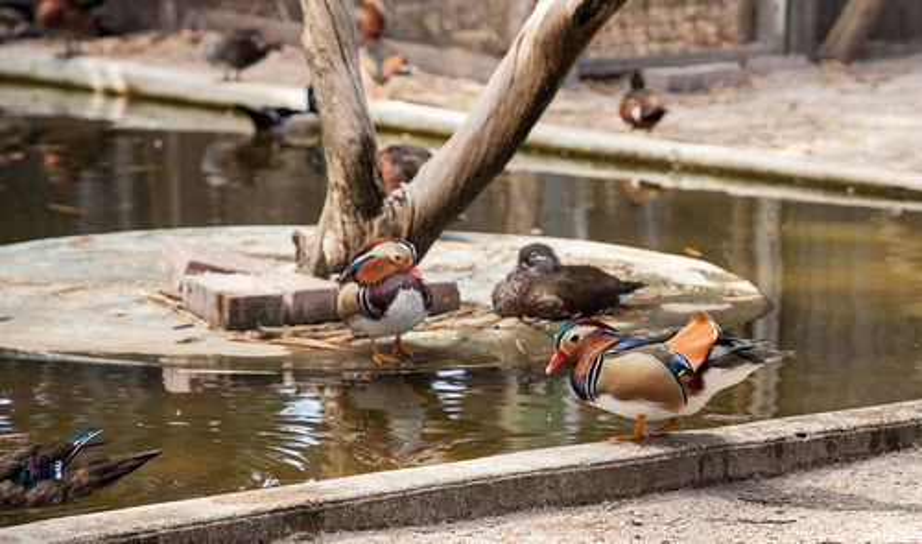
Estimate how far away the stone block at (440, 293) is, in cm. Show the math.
Edge pixels: (435, 273), (435, 315)
Actual size ≈ 19.7 cm
Apparent size = 315 − 273 = 42 px
Focal length ≈ 3160 px
Distance from the camera = focal length × actual size / apparent size = 3160 × 19.7 / 42 = 1482.2 cm
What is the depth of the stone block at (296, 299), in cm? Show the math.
Edge pixels: (266, 283), (335, 283)
Actual size ≈ 31.6 cm
Apparent size = 335 − 266 = 69 px
Distance from the camera = focal length × actual size / apparent size = 3160 × 31.6 / 69 = 1447.2 cm
